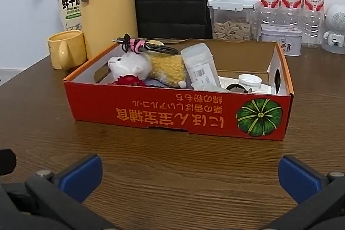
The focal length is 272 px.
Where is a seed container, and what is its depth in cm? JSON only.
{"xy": [233, 17], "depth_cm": 63.7}
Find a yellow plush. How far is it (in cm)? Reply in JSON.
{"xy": [167, 65], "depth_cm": 44.1}
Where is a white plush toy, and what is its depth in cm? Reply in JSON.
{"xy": [131, 63], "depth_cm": 40.7}
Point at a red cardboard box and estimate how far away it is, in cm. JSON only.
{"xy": [176, 114], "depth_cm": 35.7}
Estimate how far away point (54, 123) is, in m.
0.403
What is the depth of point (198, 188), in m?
0.283
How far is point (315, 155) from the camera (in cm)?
31.7
